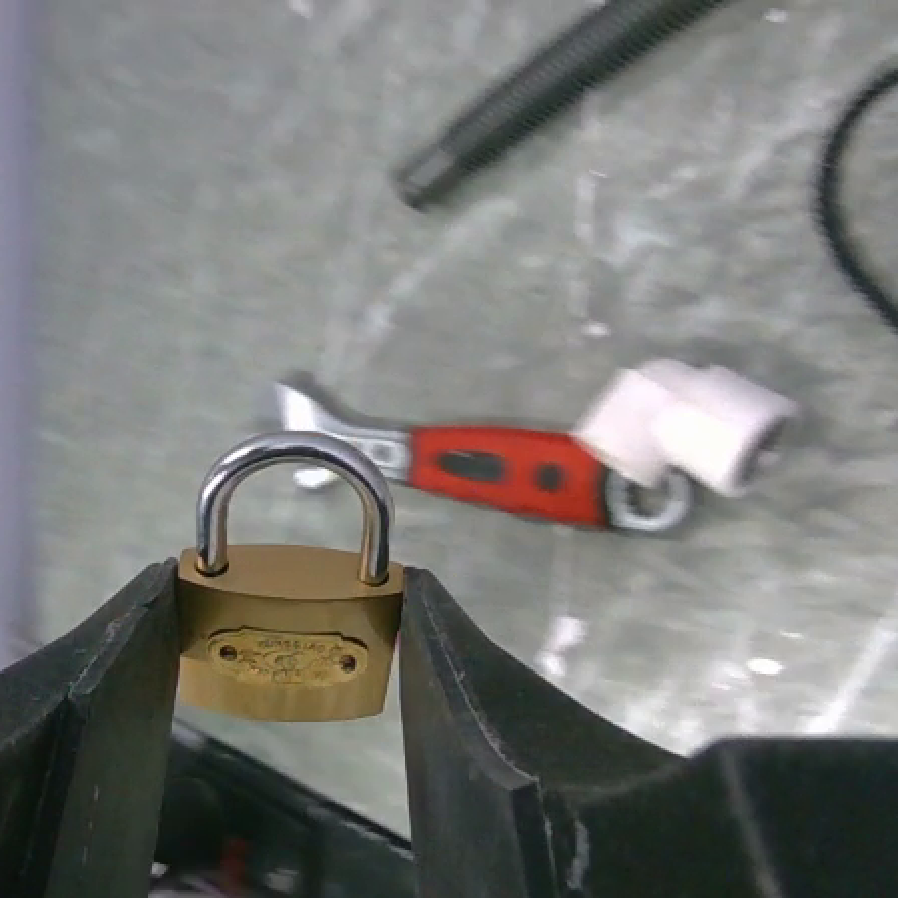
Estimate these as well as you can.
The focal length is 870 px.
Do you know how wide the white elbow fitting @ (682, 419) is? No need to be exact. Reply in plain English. It's about 2 inches across.
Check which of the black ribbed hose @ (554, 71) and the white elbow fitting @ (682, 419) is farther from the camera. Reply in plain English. The black ribbed hose is more distant.
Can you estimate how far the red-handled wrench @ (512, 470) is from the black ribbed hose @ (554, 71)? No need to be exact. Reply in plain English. My estimate is 6 inches.
